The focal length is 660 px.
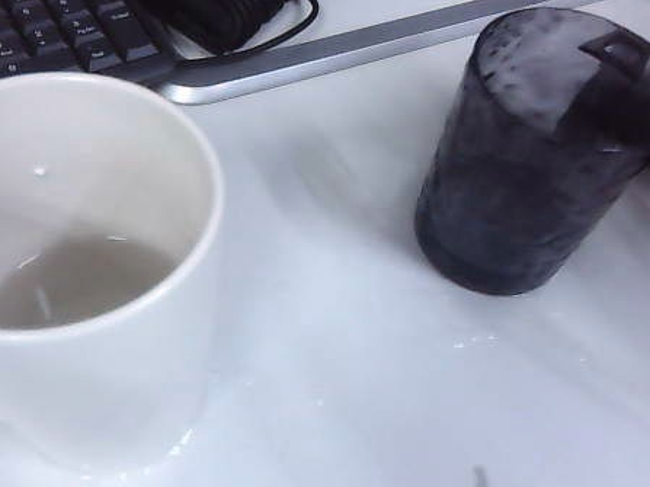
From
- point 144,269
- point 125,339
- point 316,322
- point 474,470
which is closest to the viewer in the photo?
point 125,339

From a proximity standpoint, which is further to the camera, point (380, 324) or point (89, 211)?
point (380, 324)

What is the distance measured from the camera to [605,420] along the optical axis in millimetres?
278

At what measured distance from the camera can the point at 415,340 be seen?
0.943 ft

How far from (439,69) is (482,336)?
0.578ft

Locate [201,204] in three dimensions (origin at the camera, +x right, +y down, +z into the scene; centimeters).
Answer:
(-3.3, -1.1, 17.7)

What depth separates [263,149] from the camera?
342 millimetres

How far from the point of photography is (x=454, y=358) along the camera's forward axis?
0.936 feet

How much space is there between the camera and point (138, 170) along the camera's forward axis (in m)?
0.20

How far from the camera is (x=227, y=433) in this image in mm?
253

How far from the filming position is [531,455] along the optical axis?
265mm

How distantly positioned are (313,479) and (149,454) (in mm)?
62

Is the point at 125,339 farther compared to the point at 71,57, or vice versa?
the point at 71,57

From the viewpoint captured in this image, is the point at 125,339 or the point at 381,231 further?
the point at 381,231

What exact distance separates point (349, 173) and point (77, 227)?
0.508 feet

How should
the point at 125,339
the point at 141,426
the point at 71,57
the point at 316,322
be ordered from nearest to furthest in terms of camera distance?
the point at 125,339, the point at 141,426, the point at 316,322, the point at 71,57

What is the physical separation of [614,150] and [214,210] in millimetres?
140

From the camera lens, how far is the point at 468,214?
0.892 ft

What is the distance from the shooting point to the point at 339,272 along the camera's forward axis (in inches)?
11.95

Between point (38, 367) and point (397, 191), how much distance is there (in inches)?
8.74

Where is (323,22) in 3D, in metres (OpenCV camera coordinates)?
(-0.001, -0.134, 0.407)

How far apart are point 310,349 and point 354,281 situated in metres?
0.04

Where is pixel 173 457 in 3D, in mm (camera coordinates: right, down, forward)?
(-57, 81, 245)
